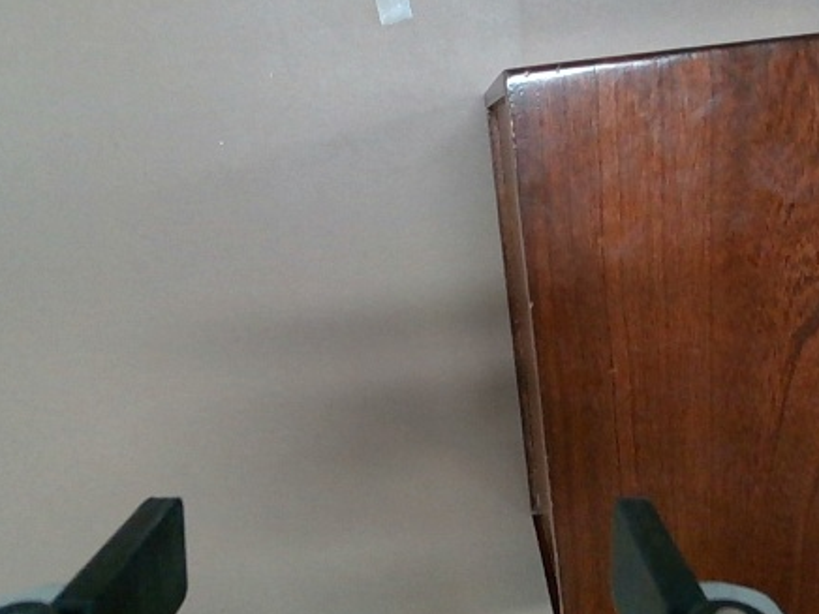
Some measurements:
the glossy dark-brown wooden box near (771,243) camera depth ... 350 mm
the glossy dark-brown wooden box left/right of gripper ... right
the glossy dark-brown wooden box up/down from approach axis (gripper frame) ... up 45 mm
